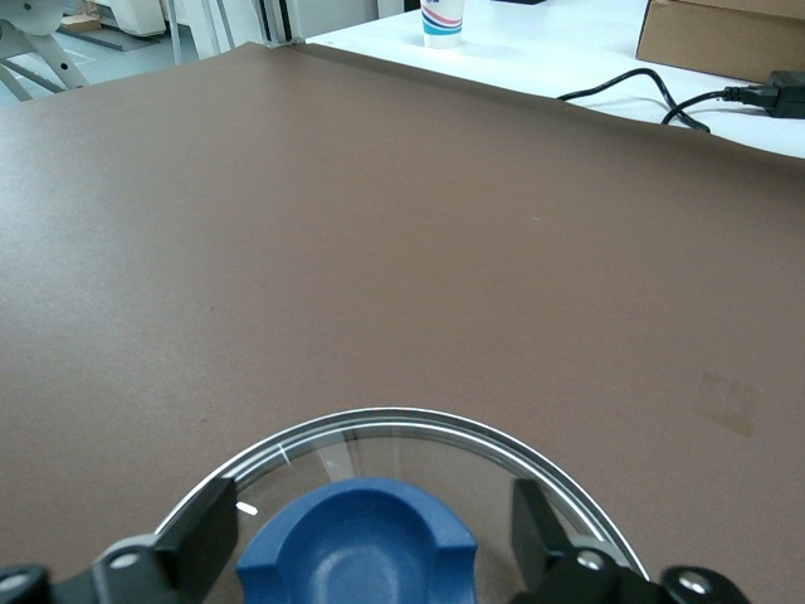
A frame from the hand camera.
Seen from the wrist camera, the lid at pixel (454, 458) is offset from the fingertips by 2.9 cm right.
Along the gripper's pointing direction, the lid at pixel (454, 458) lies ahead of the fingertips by 3.0 cm.
